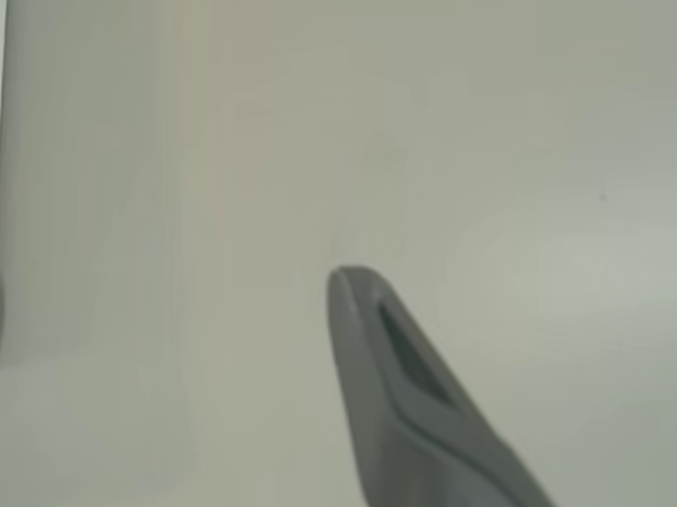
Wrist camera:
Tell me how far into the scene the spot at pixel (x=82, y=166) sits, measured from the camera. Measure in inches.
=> About 19 inches
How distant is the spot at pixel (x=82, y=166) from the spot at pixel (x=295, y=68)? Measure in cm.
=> About 15 centimetres
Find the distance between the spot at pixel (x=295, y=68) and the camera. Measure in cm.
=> About 53 centimetres
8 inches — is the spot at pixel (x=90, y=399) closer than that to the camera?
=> No
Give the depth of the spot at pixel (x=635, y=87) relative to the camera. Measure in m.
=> About 0.52 metres
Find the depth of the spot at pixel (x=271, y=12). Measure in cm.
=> About 56 centimetres
